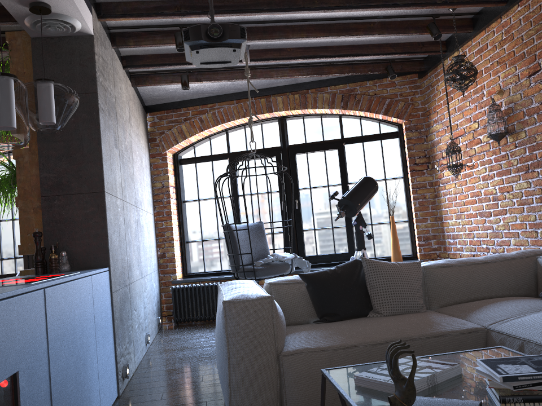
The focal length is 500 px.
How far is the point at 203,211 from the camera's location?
43754mm

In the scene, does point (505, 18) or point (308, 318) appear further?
point (505, 18)

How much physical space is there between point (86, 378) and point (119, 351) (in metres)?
0.85

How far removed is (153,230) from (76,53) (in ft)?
9.71

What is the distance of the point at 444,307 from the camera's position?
3288mm

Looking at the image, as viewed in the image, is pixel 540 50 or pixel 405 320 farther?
pixel 540 50

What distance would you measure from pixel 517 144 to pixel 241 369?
2999 millimetres

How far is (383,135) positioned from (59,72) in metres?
3.87

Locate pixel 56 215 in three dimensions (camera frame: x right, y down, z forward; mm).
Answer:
(-1403, 79, 3270)

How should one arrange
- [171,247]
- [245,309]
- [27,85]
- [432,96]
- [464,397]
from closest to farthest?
[464,397], [245,309], [27,85], [432,96], [171,247]

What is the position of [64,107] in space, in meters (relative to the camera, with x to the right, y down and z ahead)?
(-1.17, -0.54, 2.83)

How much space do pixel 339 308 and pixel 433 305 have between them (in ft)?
2.45

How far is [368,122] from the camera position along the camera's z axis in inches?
1704

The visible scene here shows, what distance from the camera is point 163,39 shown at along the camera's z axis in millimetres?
4140

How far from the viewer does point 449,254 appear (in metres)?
5.39

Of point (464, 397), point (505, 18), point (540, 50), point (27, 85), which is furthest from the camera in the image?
point (505, 18)

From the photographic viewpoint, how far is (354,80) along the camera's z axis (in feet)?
19.1

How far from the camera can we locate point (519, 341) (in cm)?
236

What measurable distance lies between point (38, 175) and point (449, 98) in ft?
12.8

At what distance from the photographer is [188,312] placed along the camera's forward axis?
19.3ft

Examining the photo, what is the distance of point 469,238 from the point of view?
4964 mm

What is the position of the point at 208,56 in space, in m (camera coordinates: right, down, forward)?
(-0.41, -0.98, 3.32)

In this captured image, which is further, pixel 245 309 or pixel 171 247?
pixel 171 247
